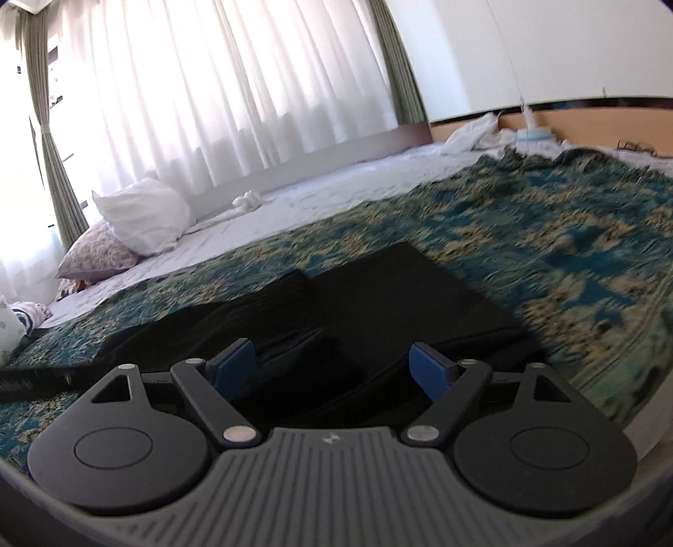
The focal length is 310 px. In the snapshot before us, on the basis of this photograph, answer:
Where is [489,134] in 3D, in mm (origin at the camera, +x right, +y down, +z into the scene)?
(553, -483, 954)

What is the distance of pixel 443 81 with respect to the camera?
49.71 inches

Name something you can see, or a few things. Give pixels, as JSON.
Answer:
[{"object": "curtained window", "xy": [236, 84]}, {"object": "white sheet", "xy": [336, 184]}]

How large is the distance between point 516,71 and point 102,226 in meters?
1.785

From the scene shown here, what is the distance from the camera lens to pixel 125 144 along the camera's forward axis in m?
1.491

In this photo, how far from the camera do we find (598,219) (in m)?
0.262

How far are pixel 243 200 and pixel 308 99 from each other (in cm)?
78.1

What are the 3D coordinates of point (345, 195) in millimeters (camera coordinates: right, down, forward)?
(29, -209, 873)

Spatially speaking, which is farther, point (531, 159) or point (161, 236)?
point (161, 236)

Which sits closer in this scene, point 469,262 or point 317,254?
point 469,262

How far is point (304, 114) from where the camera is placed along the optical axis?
5.416 ft

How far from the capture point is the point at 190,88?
1469mm

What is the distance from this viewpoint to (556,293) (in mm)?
199

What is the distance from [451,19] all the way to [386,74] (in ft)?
2.316

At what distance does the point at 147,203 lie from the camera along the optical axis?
1.130 metres

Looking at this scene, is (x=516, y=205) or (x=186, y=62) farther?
(x=186, y=62)

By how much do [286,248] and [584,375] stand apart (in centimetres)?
50.2

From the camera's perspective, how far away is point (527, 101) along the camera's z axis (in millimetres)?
828
